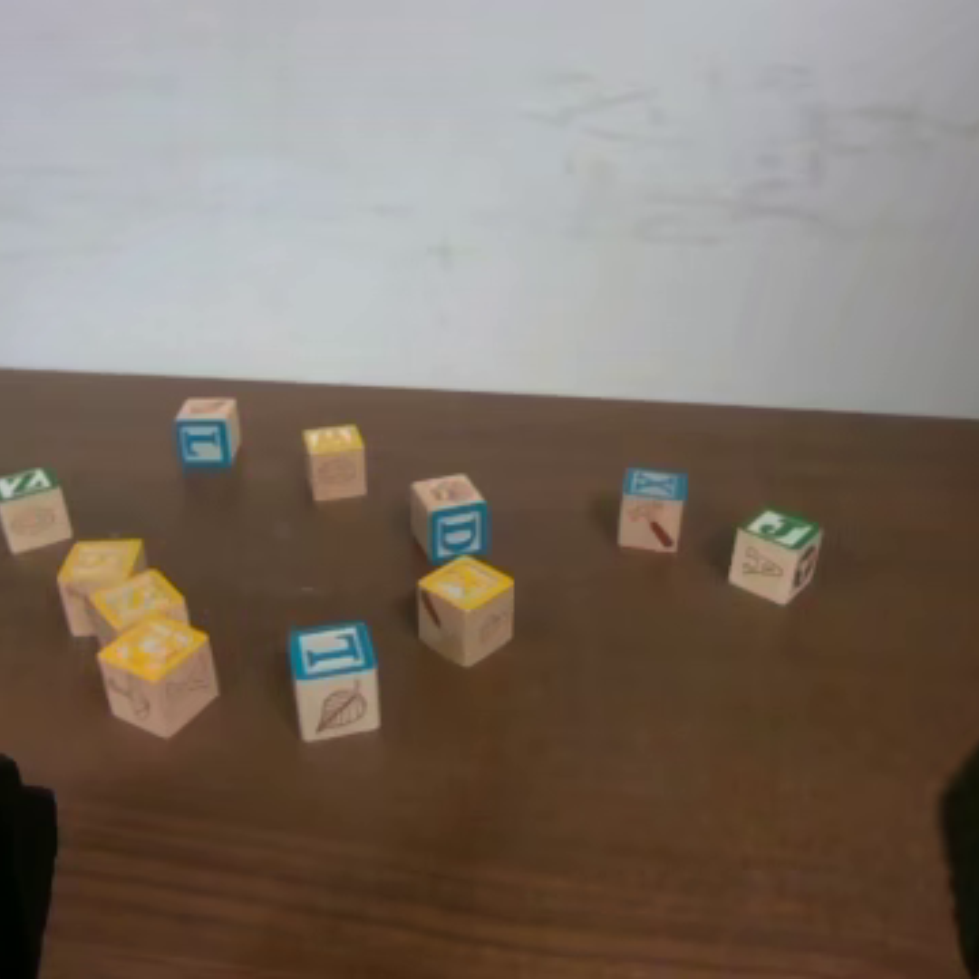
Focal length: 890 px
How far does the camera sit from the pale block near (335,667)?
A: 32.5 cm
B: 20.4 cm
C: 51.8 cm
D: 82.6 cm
A: 32.5 cm
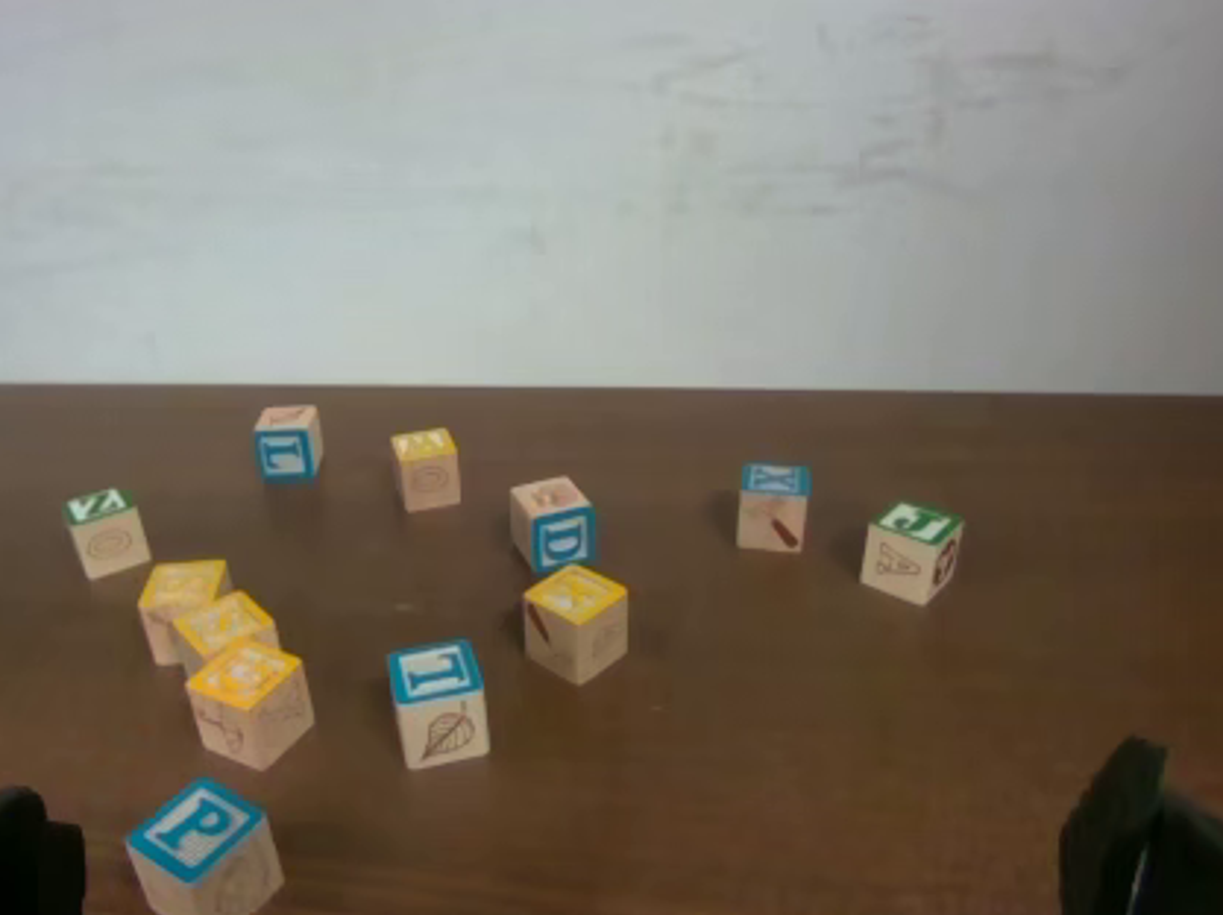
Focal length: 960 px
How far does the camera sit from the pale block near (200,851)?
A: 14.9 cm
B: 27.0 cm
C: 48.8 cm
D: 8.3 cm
B: 27.0 cm
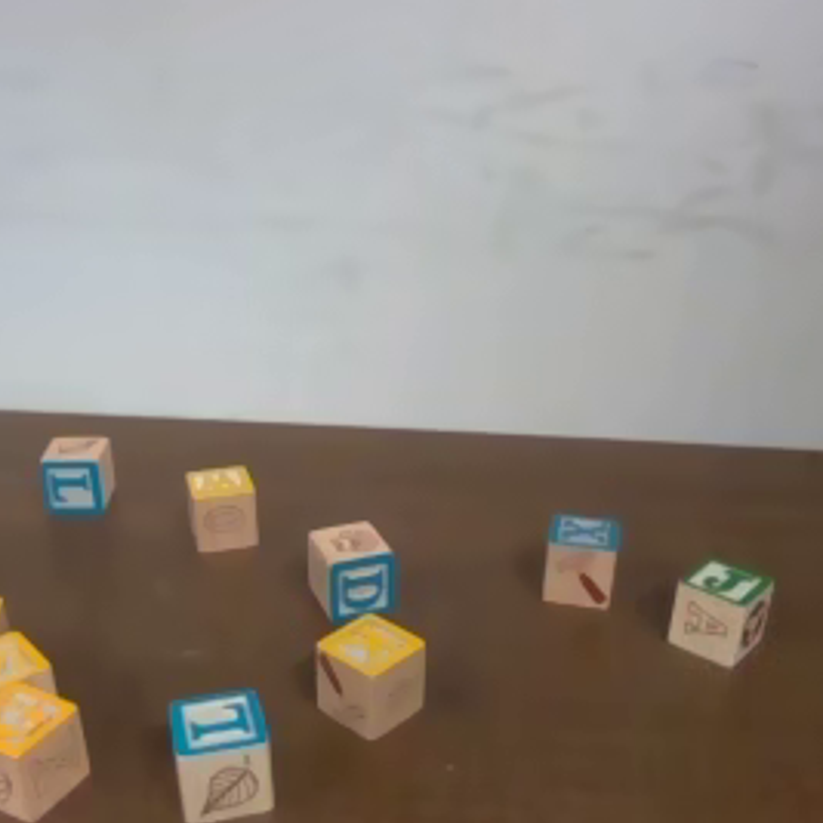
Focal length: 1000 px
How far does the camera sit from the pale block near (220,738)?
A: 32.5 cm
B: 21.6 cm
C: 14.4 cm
A: 32.5 cm
